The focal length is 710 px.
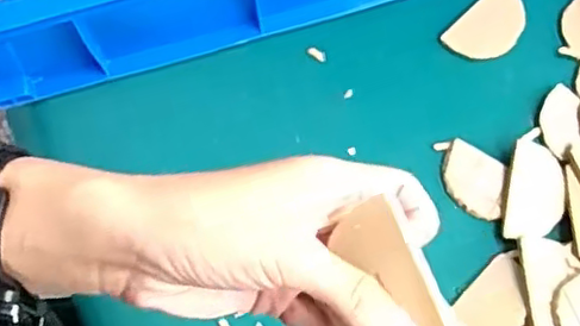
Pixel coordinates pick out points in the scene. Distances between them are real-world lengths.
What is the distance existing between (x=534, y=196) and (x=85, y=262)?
1.129ft

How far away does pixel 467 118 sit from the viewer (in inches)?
20.74

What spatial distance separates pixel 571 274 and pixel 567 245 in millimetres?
27

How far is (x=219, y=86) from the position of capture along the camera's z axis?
546 millimetres

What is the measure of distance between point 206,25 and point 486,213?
246 mm

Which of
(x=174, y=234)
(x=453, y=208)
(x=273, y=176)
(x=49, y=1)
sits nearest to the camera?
(x=174, y=234)

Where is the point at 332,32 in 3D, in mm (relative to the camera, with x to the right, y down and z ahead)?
(33, -101, 550)

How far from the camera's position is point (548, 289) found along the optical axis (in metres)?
0.461

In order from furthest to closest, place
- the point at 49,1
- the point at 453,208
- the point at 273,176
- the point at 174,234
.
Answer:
the point at 453,208 → the point at 49,1 → the point at 273,176 → the point at 174,234

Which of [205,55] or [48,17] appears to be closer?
[48,17]

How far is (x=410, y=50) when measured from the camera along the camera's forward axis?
1.793ft

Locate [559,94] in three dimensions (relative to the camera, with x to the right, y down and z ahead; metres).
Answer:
(0.198, -0.051, 0.521)

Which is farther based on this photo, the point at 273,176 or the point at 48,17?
the point at 48,17

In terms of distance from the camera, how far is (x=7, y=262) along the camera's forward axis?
0.869ft

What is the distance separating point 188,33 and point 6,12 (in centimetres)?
14.0

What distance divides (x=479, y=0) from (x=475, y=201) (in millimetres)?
161

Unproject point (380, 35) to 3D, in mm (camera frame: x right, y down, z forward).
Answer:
(70, -99, 549)

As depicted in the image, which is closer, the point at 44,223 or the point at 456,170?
the point at 44,223

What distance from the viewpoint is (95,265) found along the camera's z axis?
0.260 metres

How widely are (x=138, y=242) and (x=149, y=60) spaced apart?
0.315m

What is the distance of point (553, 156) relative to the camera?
50.7cm

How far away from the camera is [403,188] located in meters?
0.287

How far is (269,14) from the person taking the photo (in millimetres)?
540
